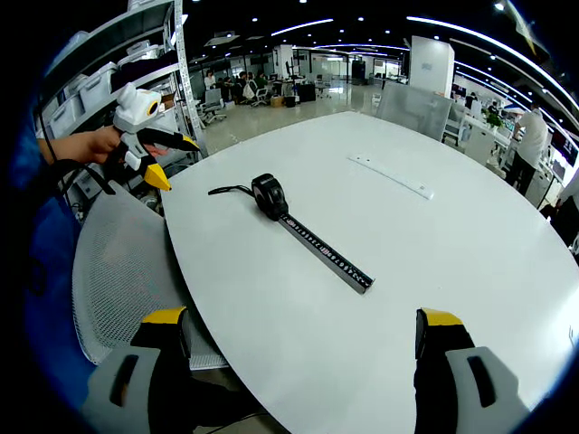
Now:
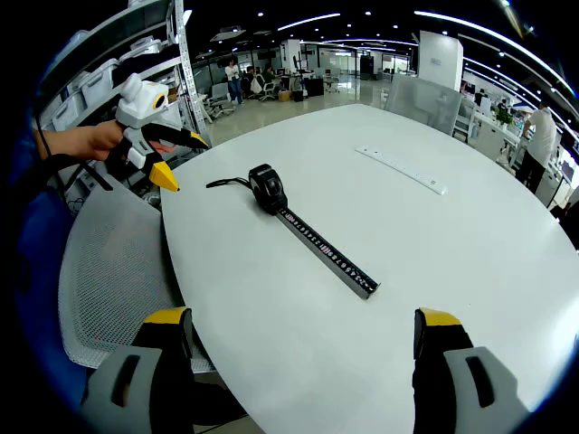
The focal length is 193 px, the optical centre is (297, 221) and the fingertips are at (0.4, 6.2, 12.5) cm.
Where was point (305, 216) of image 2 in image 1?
[304, 221]
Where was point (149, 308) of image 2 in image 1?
[156, 308]
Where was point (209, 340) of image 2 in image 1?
[221, 337]
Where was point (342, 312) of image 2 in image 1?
[342, 306]
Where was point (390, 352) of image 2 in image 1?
[387, 342]
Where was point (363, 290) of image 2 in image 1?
[360, 286]
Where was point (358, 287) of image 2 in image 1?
[356, 283]
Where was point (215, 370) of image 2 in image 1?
[228, 365]
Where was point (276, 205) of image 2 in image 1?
[278, 211]
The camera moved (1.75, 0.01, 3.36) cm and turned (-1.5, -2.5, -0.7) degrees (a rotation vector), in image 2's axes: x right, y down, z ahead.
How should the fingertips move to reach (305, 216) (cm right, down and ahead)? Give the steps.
Same point in image 1: (304, 221)
Lens distortion: small
Corrected for the turn = (304, 221) rotated by (1.5, 2.5, 0.7) degrees = (312, 216)
Disparity in x = 312 - 305 = 7 px, too small to triangulate
Depth ≈ 37.1 cm
Right of the camera = (x - centre x) × depth / focal length = (305 - 297) × 37.1 / 193 = 1.5 cm
Down from the camera = (y - centre y) × depth / focal length = (216 - 221) × 37.1 / 193 = -1.0 cm
From the fingertips = (right, down, depth) - fingertips = (1.5, -1.0, 37.1) - (0.4, 6.2, 12.5) = (1.1, -7.2, 24.6) cm
Is that point where the fingertips would close? no
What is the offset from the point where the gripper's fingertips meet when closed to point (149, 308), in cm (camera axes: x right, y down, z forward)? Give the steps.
Same point in image 1: (156, 308)
Lens distortion: too large to triangulate
Depth ≈ 21.1 cm
Right of the camera ≈ -23.1 cm
Down from the camera ≈ 13.6 cm
From the fingertips = (right, down, depth) - fingertips = (-23.1, 13.6, 21.1) - (0.4, 6.2, 12.5) = (-23.5, 7.4, 8.6) cm
Is that point where the fingertips would close? no
